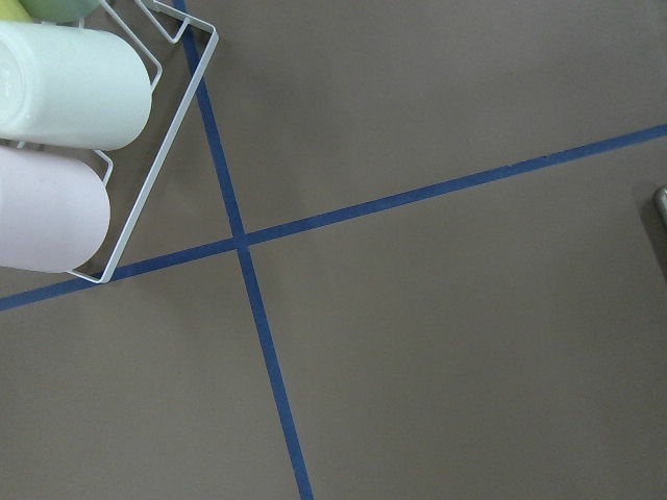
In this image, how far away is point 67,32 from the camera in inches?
10.56

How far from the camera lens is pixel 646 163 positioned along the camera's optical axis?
0.413m

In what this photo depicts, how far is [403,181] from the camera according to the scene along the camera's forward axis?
1.321 feet

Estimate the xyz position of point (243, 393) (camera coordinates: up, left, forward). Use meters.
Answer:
(-0.112, 0.072, 0.385)

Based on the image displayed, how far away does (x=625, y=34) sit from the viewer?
42.0 cm

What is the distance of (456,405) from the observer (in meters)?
0.392

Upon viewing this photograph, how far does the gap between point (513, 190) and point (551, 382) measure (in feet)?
0.531

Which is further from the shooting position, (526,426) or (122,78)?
(526,426)

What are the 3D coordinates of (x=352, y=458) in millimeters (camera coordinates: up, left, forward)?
(-164, -15, 386)

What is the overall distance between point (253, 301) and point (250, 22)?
23.3cm

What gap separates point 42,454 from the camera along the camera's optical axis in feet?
1.230

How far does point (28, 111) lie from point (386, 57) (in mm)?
275

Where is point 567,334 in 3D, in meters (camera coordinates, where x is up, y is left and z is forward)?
(-0.068, -0.193, 0.400)

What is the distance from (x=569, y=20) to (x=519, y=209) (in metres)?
0.173

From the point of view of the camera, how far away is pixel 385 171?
40.2 cm

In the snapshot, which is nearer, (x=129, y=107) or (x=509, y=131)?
(x=129, y=107)

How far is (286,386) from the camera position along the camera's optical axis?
0.387 meters

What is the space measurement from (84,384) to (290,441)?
16.7 centimetres

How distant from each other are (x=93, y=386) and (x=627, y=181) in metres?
0.470

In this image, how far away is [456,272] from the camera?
399mm

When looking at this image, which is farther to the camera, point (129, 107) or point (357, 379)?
point (357, 379)
